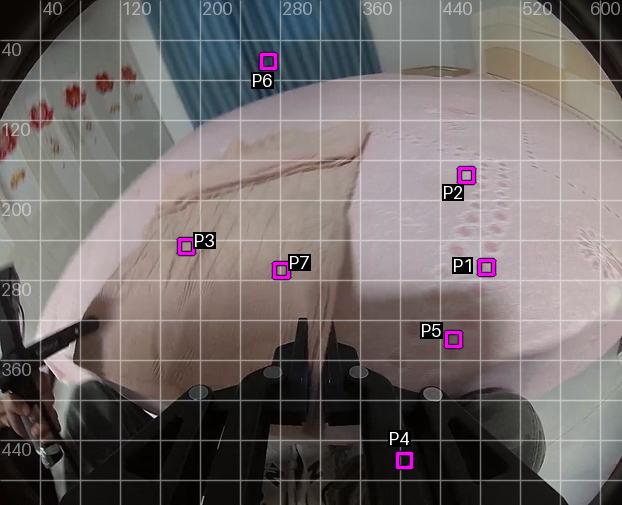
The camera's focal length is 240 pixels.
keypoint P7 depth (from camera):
19.1 centimetres.
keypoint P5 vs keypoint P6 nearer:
Keypoint P5.
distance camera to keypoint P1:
15.3 centimetres.
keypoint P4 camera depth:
4.1 centimetres.
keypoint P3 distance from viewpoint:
26.5 centimetres.
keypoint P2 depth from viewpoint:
23.7 centimetres.
